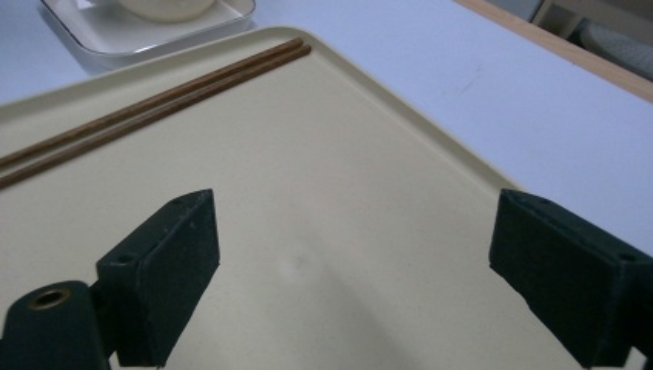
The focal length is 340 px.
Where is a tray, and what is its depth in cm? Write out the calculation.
Pixel: (116, 39)
Opposite edges: (59, 34), (231, 34)
Size in pixels = 231 - 59 = 172 px
Real size ≈ 14.1 cm
Distance = focal length · real size / size in pixels = 340 · 14.1 / 172 = 27.9 cm
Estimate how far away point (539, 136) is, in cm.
25.8
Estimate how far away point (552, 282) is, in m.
0.08
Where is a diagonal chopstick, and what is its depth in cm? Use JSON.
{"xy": [120, 122], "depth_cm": 22.1}
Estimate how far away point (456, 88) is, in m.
0.29
